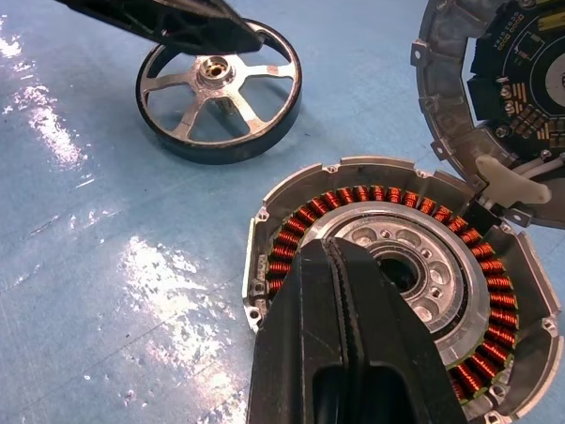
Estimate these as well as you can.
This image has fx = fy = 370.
(1) Based on this photo, what's the distance between the surface at (318, 33) and the surface at (38, 176)? Use inches.
Solution: 8.6 inches or so.
(2) Based on this photo, what's the distance between the surface at (514, 364) and the surface at (385, 303)? Use inches.
Solution: 2.6 inches or so.
(3) Based on this photo, what's the distance between the surface at (163, 350) and the surface at (465, 356)? Use inches.
Solution: 3.8 inches or so.
(4) If you measured from the camera, would the surface at (385, 303) or the surface at (465, 356) be closer?
Solution: The surface at (385, 303) sits closer.
(5) Depth to the surface at (514, 364), please. Use inches.
Solution: That's 4.2 inches.
(6) Which is further into the scene, the surface at (318, 33) or the surface at (163, 350)?
Solution: It's the surface at (318, 33).
(7) What's the camera's distance to the surface at (546, 283)? Use inches.
Solution: I'd say 4.4 inches.
(8) What's the camera depth reading for the surface at (38, 176)? Use inches.
Solution: The depth is 7.1 inches.
